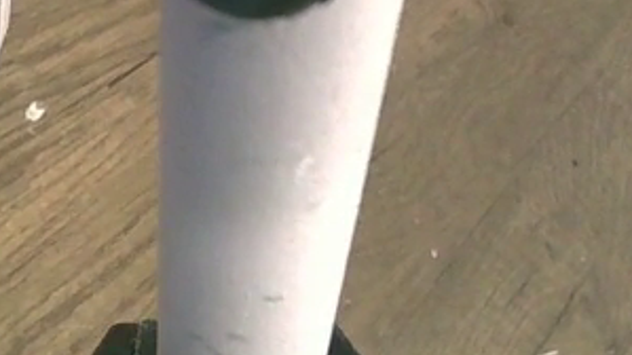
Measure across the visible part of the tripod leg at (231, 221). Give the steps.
Real span ≈ 1.4 cm
Edges: (164, 207), (348, 246)
Apparent span = √((348 − 164)² + (246 − 207)²) = 188 px
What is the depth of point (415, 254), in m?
0.385
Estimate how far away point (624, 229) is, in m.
0.455
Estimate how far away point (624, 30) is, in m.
0.568
